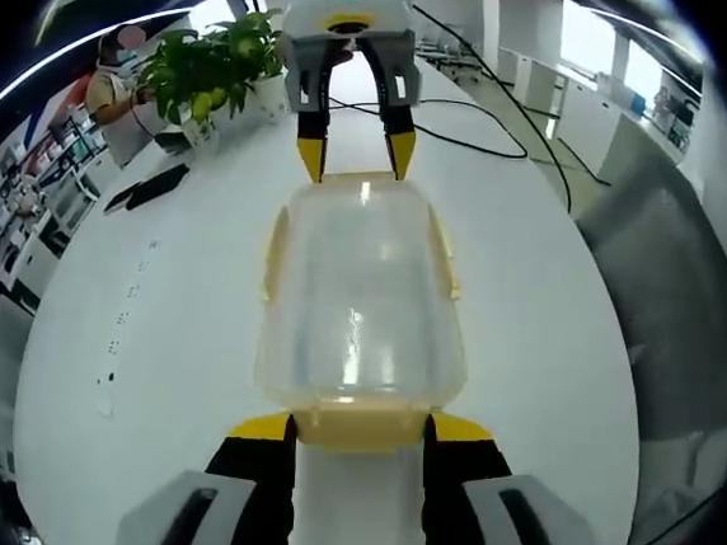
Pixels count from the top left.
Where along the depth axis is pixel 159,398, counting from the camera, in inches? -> 7.3 inches
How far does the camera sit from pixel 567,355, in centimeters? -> 18.1 centimeters
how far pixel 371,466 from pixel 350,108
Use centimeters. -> 61.5 centimeters
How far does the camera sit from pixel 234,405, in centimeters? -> 18.4 centimeters
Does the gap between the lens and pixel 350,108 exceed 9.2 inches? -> yes
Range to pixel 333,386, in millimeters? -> 171 millimeters
